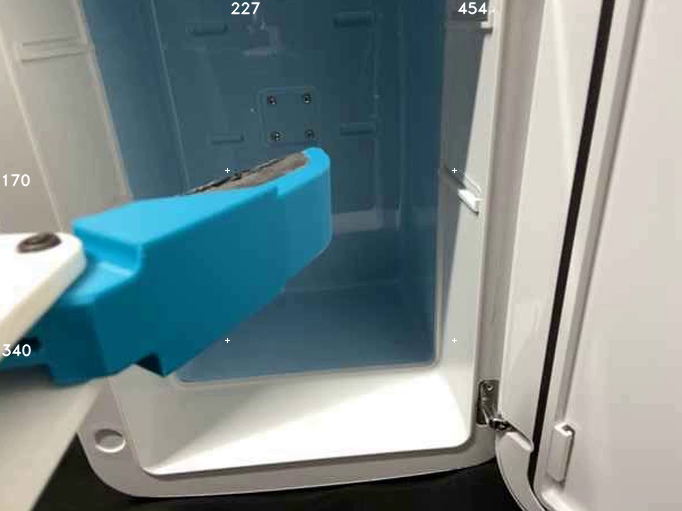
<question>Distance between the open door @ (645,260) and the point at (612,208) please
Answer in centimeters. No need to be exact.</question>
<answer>~2 centimeters</answer>
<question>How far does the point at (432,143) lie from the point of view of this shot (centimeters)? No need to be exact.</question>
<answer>~34 centimeters</answer>
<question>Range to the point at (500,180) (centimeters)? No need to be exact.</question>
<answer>~24 centimeters</answer>
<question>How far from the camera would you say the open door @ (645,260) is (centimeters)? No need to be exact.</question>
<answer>~20 centimeters</answer>
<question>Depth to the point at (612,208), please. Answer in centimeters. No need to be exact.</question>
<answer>~20 centimeters</answer>
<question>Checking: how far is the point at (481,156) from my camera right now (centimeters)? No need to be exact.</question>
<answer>~25 centimeters</answer>
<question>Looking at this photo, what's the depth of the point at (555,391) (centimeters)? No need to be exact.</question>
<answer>~25 centimeters</answer>
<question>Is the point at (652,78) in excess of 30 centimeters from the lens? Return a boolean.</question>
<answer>False</answer>
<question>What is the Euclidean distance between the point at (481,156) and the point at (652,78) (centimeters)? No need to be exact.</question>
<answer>~8 centimeters</answer>
